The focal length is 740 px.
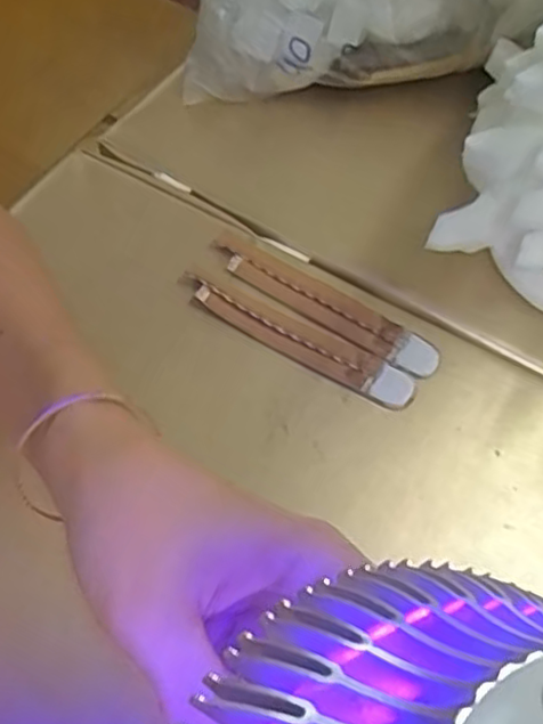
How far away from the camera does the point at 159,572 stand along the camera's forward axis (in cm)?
20.1

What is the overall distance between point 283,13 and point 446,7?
0.11 meters

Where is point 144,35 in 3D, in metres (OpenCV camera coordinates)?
(-0.264, -0.686, 1.607)

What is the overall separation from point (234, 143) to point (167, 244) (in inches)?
4.27

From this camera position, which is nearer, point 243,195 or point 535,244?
point 535,244

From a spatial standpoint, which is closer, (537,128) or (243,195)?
(537,128)

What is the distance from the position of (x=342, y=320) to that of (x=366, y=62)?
0.662 ft

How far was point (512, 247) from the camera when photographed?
0.46 m

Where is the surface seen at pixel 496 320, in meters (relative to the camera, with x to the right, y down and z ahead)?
(0.143, -0.025, 0.465)

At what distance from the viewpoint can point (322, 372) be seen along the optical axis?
42.8cm

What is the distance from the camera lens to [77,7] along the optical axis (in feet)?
5.43

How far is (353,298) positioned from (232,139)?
0.16 meters

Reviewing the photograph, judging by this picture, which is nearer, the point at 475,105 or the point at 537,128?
the point at 537,128

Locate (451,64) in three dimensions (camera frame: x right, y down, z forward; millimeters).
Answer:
(131, -215, 543)

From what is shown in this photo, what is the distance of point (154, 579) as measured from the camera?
200mm

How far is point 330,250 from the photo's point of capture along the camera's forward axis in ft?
1.60

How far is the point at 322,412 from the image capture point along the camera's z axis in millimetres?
421

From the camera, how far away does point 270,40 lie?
51.1cm

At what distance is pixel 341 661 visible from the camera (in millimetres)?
104

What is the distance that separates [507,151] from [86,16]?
1474 millimetres

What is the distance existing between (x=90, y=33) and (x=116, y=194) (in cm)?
131.0
